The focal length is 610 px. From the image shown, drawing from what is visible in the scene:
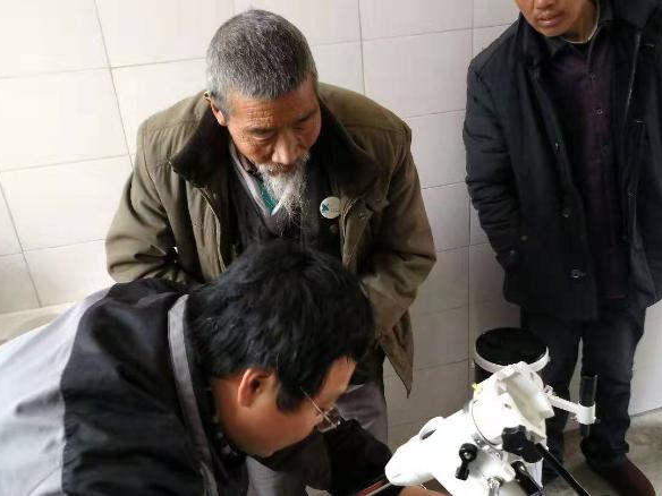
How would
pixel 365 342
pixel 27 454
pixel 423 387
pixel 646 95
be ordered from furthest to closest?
pixel 423 387 > pixel 646 95 > pixel 365 342 > pixel 27 454

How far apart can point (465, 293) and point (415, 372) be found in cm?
36

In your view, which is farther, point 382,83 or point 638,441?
point 638,441

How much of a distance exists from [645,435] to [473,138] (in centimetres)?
156

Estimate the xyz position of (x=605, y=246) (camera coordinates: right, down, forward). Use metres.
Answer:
(0.83, -0.01, 1.82)

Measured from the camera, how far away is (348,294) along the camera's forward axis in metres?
0.93

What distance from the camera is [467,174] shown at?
180 centimetres

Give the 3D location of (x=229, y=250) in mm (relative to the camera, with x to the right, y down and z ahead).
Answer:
(-243, 7, 1494)

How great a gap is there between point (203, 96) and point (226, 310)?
705 mm

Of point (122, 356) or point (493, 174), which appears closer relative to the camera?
point (122, 356)

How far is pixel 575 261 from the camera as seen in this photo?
1785 mm

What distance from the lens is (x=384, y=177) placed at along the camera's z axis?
1475 millimetres

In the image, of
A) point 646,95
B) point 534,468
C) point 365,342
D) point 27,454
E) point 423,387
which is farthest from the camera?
point 423,387

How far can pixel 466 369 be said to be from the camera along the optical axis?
7.74ft

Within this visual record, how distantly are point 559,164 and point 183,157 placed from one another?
3.29ft

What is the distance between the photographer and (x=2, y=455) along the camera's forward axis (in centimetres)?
82

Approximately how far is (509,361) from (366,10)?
1061 millimetres

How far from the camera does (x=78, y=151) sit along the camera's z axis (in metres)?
1.71

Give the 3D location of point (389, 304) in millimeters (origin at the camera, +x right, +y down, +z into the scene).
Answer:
(146, 140, 1525)

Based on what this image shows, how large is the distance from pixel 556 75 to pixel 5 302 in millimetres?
1708

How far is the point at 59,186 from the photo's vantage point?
5.73 feet

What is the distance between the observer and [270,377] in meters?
0.90

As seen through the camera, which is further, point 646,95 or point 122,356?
point 646,95
